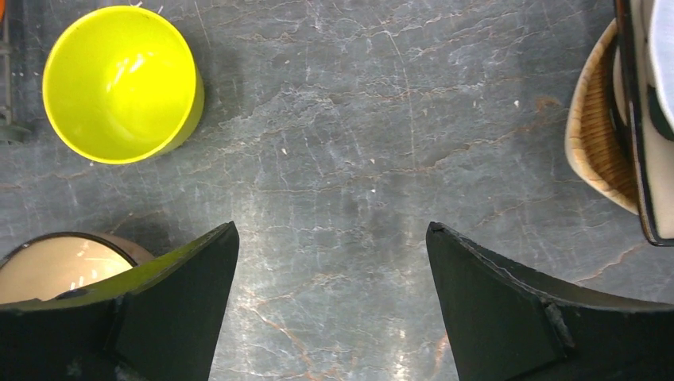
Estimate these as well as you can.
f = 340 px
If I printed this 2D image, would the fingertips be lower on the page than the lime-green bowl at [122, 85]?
yes
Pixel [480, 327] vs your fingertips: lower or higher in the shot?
lower
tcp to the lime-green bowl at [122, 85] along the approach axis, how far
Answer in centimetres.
16.4 cm
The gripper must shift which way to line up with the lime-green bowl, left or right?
left
